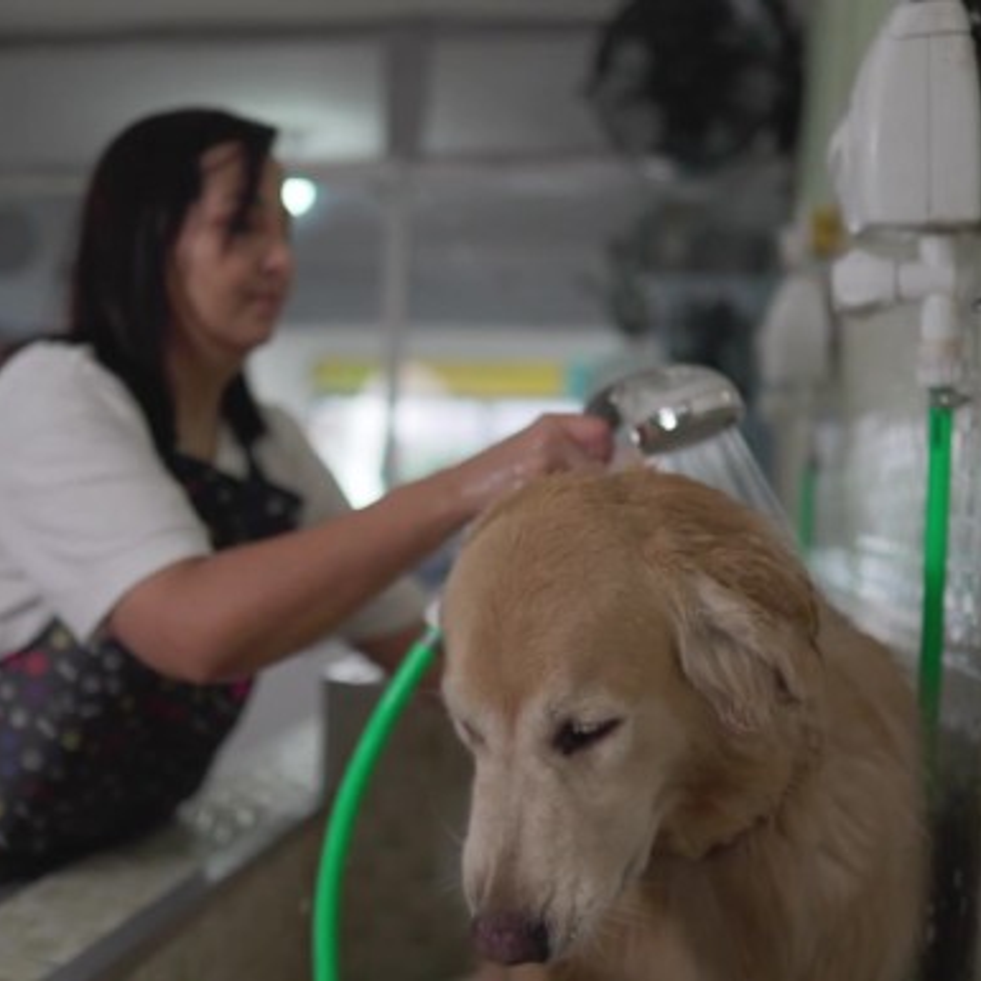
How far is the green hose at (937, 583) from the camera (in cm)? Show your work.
Edges: (942, 391), (927, 774)
Actual size ≈ 23.1 cm
Size in the image = √((942 − 927)² + (774 − 391)²) = 383 px
Focal length ≈ 1370 px
Depth = focal length × actual size / size in the image = 1370 × 23.1 / 383 = 82.6 cm
